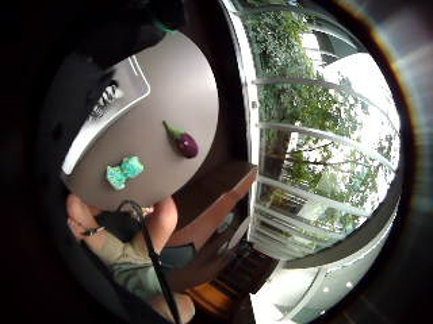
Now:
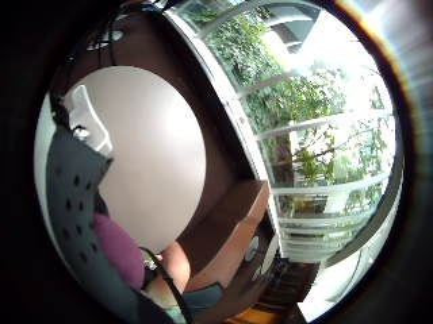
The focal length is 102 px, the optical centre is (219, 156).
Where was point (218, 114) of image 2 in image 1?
[233, 91]
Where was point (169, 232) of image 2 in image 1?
[170, 184]
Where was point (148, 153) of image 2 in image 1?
[170, 114]
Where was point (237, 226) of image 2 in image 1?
[221, 196]
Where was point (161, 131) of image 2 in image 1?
[185, 97]
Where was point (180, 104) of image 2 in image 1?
[207, 76]
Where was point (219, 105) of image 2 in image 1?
[238, 84]
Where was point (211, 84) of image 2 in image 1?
[236, 62]
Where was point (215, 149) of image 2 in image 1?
[221, 123]
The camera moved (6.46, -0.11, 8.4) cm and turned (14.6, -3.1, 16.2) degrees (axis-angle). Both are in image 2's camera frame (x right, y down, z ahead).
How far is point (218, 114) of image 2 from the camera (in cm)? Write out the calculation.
In image 1: (233, 91)
Lens distortion: too large to triangulate
Depth by eye ≈ 117.0 cm
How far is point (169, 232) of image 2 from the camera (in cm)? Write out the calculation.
In image 1: (170, 184)
Lens distortion: too large to triangulate
Depth by eye ≈ 36.0 cm
